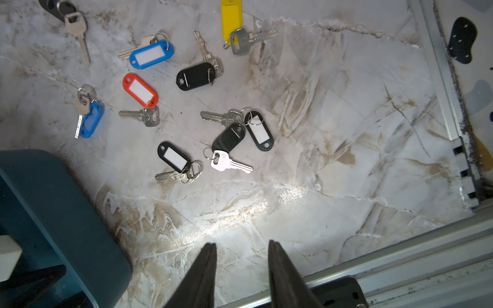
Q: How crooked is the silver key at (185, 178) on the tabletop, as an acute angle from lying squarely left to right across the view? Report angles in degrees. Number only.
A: 1
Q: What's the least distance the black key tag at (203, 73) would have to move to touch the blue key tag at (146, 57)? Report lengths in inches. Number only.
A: 0.7
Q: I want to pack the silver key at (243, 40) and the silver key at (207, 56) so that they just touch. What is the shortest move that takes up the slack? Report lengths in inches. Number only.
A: 0.6
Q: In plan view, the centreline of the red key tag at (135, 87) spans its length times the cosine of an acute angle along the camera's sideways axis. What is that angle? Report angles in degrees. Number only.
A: 39
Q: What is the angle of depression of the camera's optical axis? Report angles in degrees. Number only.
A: 79
